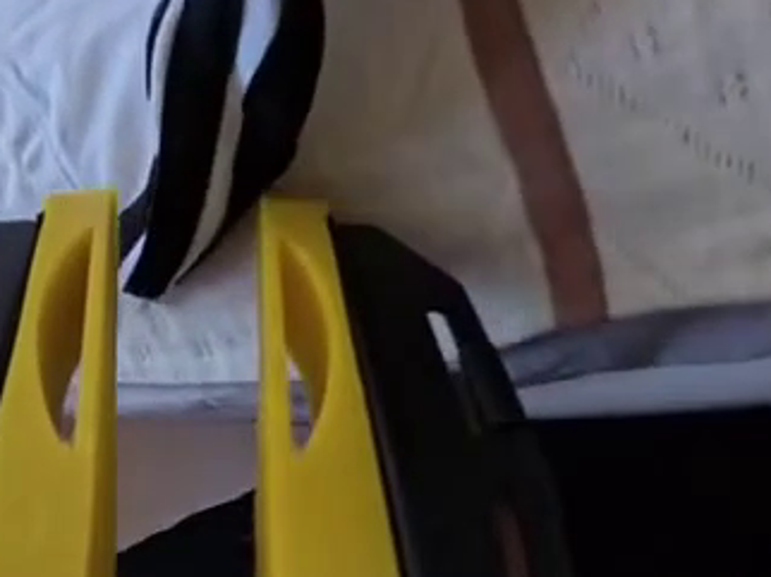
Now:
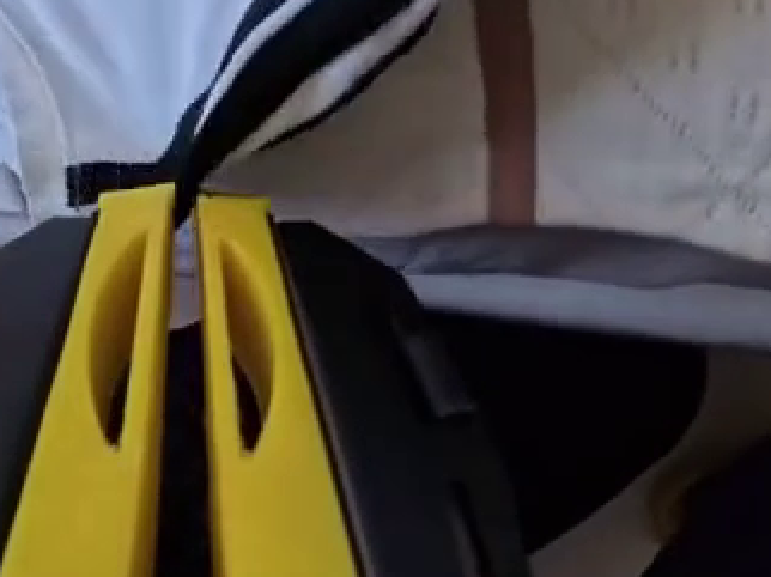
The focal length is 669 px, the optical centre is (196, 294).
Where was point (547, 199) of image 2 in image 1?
[619, 288]
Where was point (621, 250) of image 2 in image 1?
[714, 324]
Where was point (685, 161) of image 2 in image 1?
[763, 208]
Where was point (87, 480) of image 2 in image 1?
moved
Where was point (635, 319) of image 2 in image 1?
[749, 391]
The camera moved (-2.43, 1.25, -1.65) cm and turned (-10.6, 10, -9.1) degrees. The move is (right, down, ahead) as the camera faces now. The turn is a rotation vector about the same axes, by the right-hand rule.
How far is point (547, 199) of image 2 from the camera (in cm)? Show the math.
Match in image 1: (619, 288)
Lens distortion: too large to triangulate
Depth by eye ≈ 18.7 cm
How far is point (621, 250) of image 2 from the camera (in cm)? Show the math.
Match in image 1: (714, 324)
Lens distortion: too large to triangulate
Depth by eye ≈ 18.9 cm
